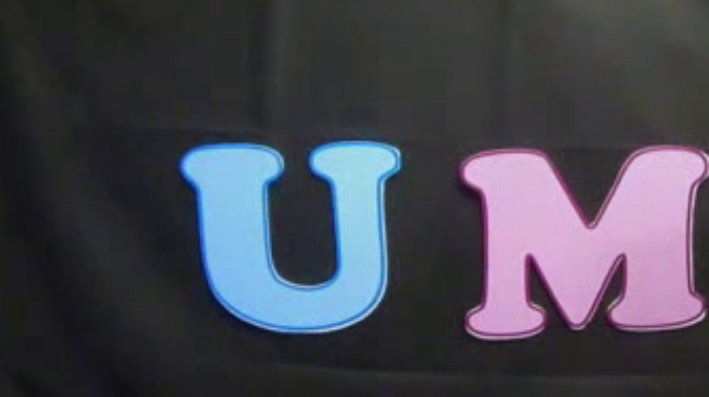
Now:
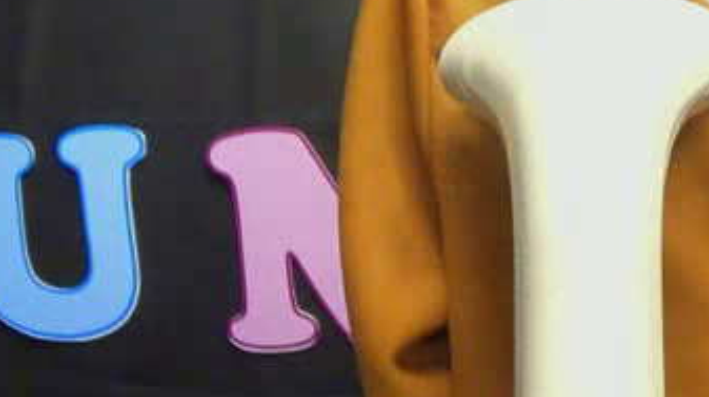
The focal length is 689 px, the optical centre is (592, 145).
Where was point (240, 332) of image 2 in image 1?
[477, 323]
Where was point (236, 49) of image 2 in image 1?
[485, 77]
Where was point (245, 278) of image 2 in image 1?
[487, 277]
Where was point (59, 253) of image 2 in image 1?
[305, 254]
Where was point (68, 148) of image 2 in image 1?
[321, 160]
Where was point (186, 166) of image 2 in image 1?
[435, 180]
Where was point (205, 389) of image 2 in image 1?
[430, 371]
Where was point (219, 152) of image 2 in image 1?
[473, 169]
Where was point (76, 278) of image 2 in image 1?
[321, 276]
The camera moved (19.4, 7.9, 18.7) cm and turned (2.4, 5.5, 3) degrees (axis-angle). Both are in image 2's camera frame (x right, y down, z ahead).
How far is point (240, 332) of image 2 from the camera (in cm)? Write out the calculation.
In image 1: (477, 323)
Lens distortion: too large to triangulate
Depth ≈ 75.2 cm
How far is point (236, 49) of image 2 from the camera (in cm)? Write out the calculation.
In image 1: (485, 77)
Lens distortion: too large to triangulate
Depth ≈ 77.1 cm
